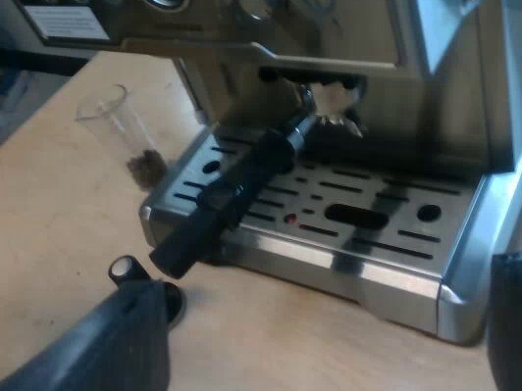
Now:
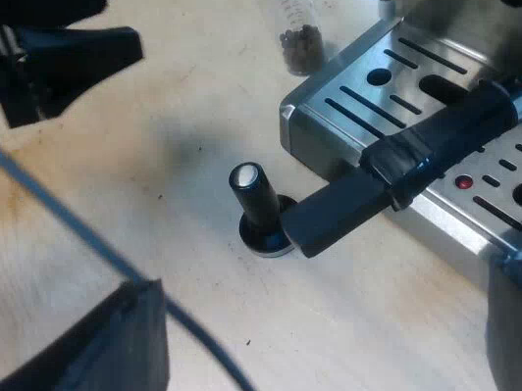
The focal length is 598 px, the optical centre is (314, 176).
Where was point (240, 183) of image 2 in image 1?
[119, 273]
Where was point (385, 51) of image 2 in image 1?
[211, 148]
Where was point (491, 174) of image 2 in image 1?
[307, 207]
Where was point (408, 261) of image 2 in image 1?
[272, 296]
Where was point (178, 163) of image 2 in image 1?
[60, 291]
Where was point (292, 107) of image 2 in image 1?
[149, 208]
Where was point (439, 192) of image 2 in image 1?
[274, 230]
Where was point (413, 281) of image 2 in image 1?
[279, 309]
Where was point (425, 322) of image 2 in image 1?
[295, 334]
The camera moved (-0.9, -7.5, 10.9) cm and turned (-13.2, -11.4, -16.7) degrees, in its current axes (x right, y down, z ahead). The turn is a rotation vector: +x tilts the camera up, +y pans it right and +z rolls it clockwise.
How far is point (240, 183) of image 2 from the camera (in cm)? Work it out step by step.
In image 1: (119, 273)
Lens distortion: small
Corrected for the turn = (119, 273) rotated by (13.2, 11.4, 16.7) degrees = (244, 94)
Parallax in y = 94 - 183 = -89 px
Pixels from centre = 94 - 176 = -82 px
Depth = (focal length * move down - pixels from centre * move ahead) / parallax = (598 * (-7.5) - (-82) * 10.9) / (-89) = (-4485 - (-893.8)) / (-89) = -3591.2 / (-89) = 40.4 cm
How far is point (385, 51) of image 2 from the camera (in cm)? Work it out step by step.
In image 1: (211, 148)
Lens distortion: small
Corrected for the turn = (211, 148) rotated by (13.2, 11.4, 16.7) degrees = (361, -4)
Parallax in y = -4 - 51 = -55 px
Pixels from centre = -4 - 176 = -180 px
Depth = (focal length * move down - pixels from centre * move ahead) / parallax = (598 * (-7.5) - (-180) * 10.9) / (-55) = (-4485 - (-1962)) / (-55) = -2523 / (-55) = 45.9 cm
